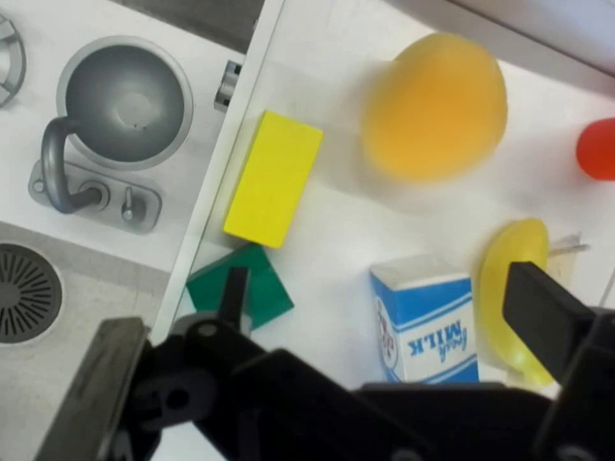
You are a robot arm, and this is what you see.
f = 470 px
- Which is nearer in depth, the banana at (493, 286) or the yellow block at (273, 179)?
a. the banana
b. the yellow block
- b. the yellow block
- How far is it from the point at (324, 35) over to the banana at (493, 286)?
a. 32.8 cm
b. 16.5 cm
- b. 16.5 cm
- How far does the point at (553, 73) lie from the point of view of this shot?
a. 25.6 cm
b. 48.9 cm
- a. 25.6 cm
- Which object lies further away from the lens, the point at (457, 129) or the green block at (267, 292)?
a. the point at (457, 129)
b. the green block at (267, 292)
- b. the green block at (267, 292)
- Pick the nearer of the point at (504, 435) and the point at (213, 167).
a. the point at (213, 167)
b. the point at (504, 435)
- b. the point at (504, 435)
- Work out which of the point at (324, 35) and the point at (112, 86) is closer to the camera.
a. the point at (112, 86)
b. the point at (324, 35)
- b. the point at (324, 35)
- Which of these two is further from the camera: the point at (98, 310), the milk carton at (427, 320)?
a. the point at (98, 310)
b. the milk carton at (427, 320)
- a. the point at (98, 310)
